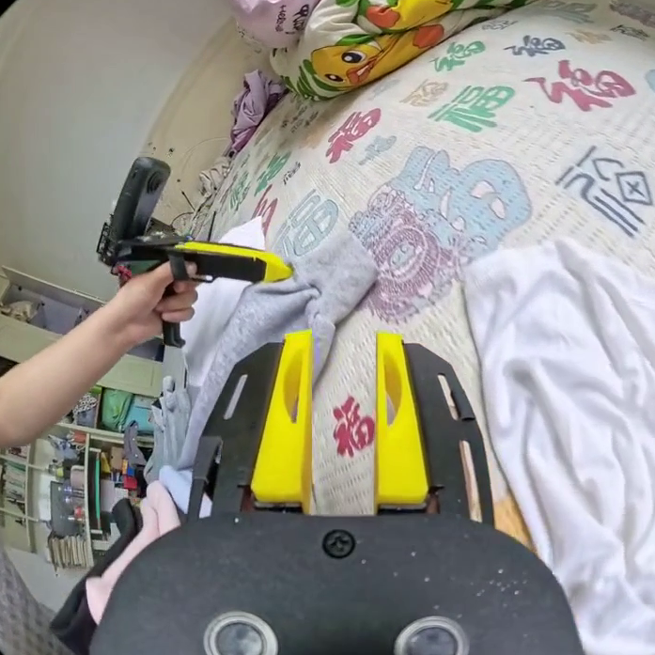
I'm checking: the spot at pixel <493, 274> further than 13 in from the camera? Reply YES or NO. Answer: NO
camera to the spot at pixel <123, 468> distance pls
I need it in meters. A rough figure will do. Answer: 1.67 m
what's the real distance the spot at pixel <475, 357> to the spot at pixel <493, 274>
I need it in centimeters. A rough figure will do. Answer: 5 cm
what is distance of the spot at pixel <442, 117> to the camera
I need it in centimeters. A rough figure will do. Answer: 22 cm
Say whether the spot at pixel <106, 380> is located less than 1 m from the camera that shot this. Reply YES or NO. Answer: NO
